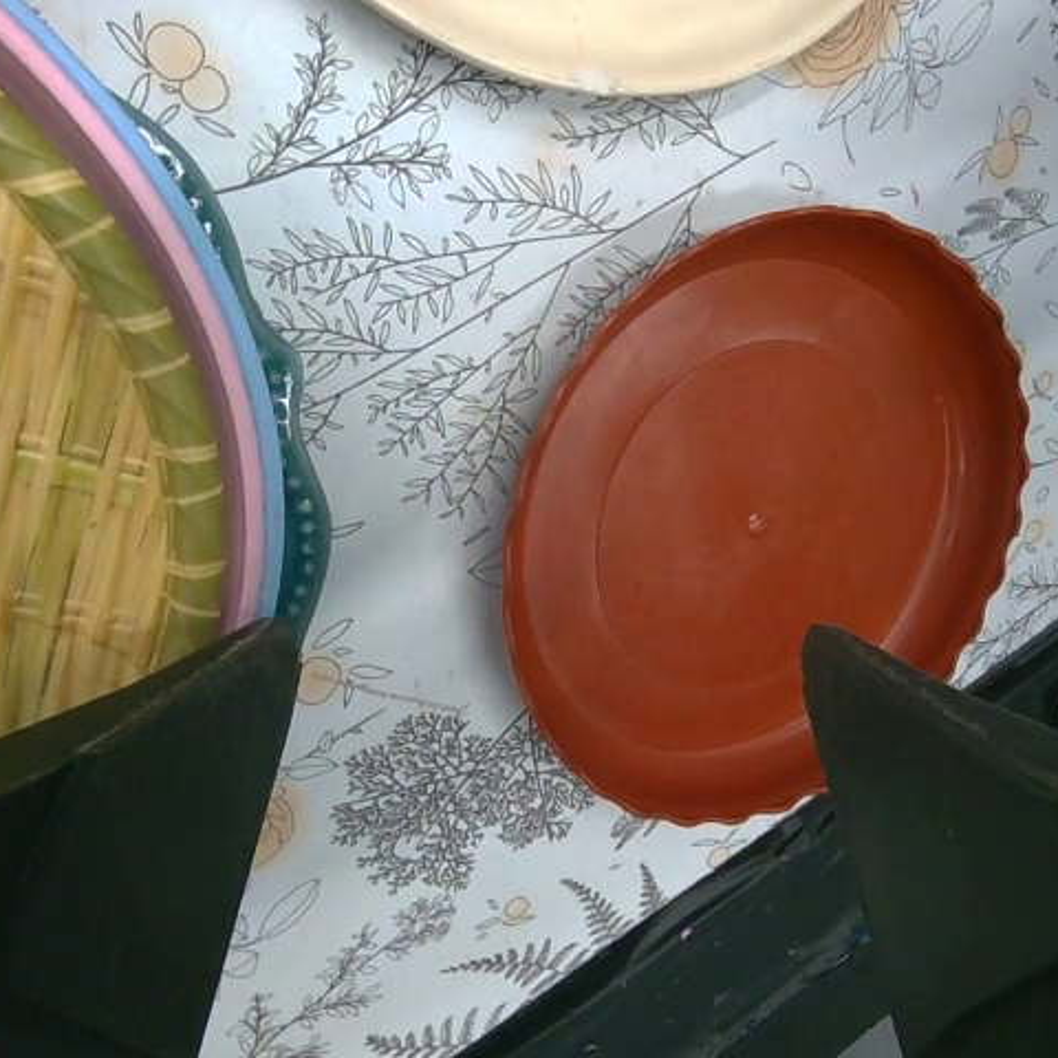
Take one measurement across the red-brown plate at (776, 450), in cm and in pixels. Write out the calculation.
Actual span ~ 16.9 cm
Edge pixels: (545, 730), (982, 294)
Apparent span = sqrt((982 - 545)**2 + (730 - 294)**2) = 617 px
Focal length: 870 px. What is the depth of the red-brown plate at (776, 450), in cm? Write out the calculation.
Depth = focal length * actual span / apparent span = 870 * 16.9 / 617 = 23.8 cm
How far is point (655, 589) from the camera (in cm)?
24.3
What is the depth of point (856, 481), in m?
0.26
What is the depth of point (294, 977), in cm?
23.3
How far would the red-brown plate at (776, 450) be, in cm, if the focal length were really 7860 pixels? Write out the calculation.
Depth = focal length * actual span / apparent span = 7860 * 16.9 / 617 = 215.3 cm
